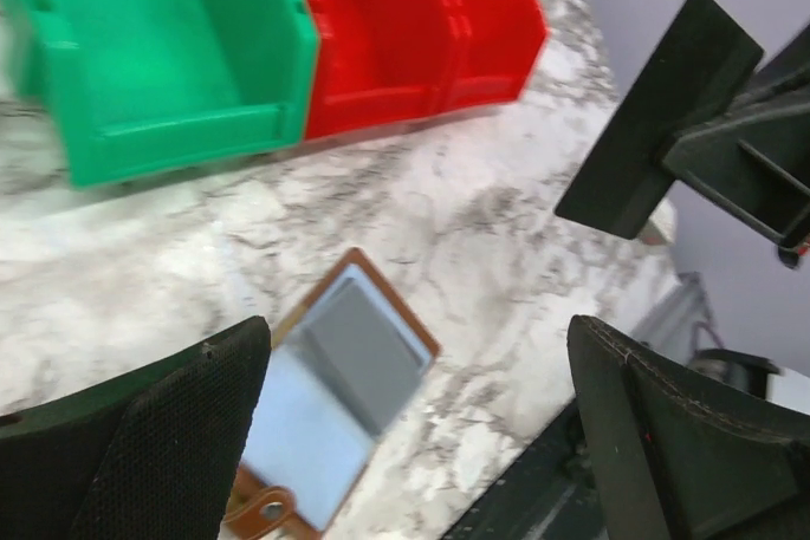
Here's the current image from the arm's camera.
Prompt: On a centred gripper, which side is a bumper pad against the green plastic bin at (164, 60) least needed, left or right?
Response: Right

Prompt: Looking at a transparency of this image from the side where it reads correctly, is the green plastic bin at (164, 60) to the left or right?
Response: Left

